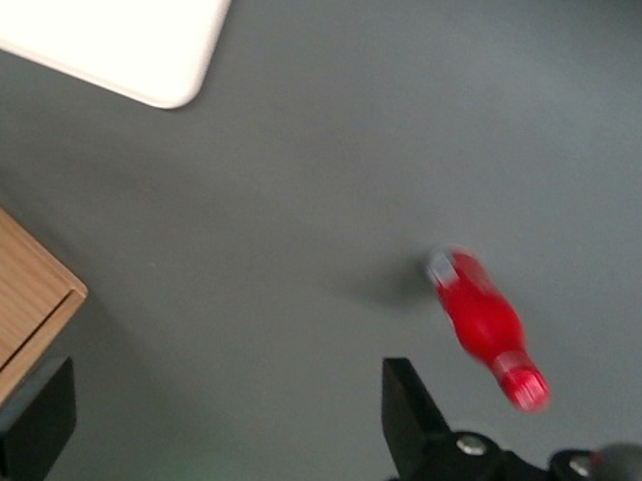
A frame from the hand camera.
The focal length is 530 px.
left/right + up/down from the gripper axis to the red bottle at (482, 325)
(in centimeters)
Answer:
In the gripper's own frame, pointing the fingers straight at the red bottle at (482, 325) calls for a shift of 18.6 cm to the right and 8.5 cm down.
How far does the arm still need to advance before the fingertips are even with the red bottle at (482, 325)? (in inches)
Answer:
Something like 9.5 in.
